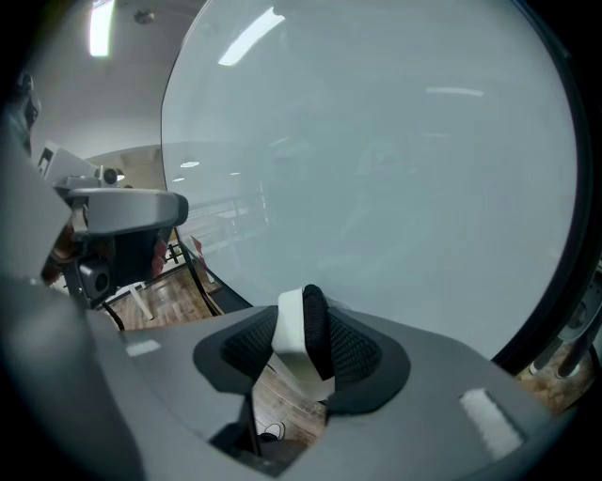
Prompt: Please report the distance between the lens and the eraser. Report lengths in centimetres. Digits only.
Response: 9.6

Prompt: Say the depth of the point at 369,163. Report lengths in centimetres. Digits only.
Response: 7.5

